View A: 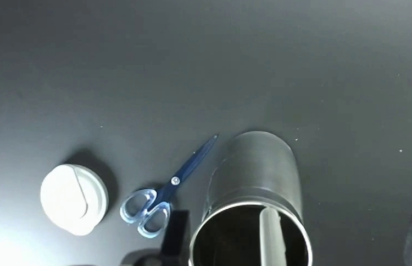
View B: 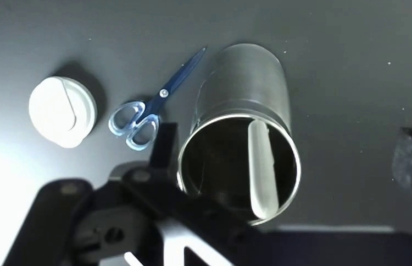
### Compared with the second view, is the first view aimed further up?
yes

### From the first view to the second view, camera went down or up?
down

